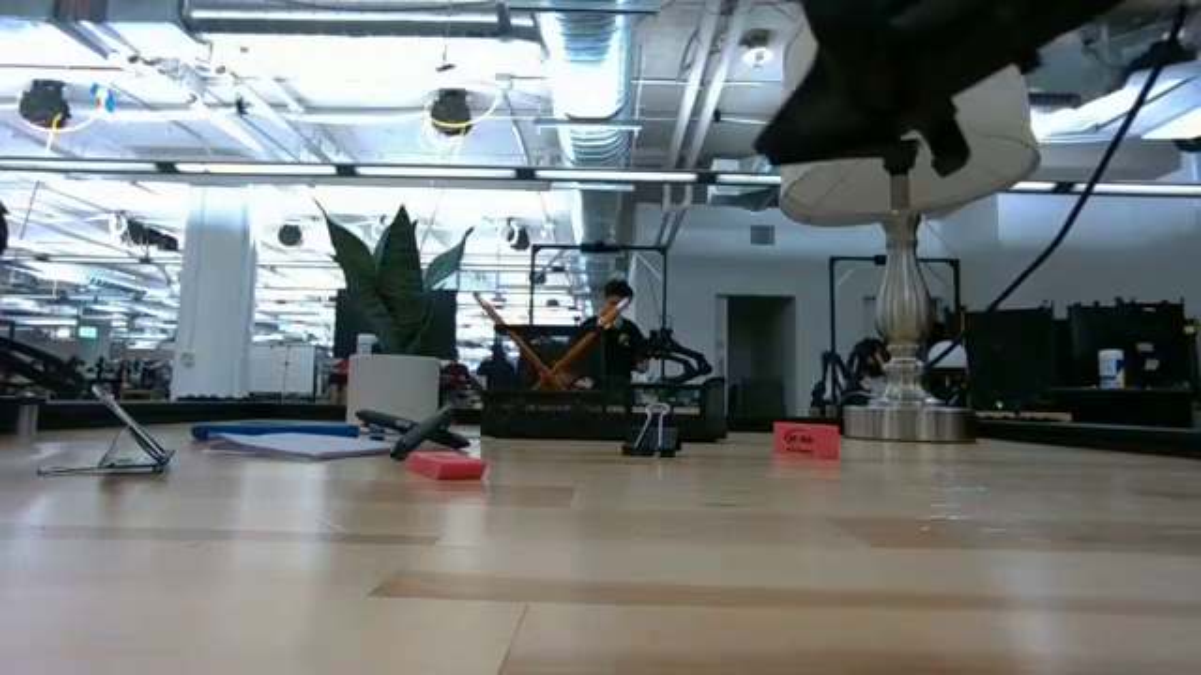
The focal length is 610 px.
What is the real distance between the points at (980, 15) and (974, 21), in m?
0.003
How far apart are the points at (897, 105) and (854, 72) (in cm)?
7.9
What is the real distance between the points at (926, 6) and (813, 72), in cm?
6.1
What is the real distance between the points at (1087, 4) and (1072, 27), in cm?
1.3
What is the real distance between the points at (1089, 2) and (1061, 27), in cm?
1.4
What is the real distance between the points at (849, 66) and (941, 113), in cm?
8.3
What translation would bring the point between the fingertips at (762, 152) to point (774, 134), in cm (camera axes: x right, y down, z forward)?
0.1, -0.5, -2.2
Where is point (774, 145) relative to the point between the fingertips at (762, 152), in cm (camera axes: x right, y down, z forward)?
0.1, 0.2, -2.2
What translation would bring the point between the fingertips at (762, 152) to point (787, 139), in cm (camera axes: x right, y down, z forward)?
0.6, 0.2, -3.1
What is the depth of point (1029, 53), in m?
0.305
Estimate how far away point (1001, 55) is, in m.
0.303
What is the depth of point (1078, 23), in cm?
29.1
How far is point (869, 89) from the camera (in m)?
0.324
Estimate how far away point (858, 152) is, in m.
0.371
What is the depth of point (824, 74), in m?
0.349
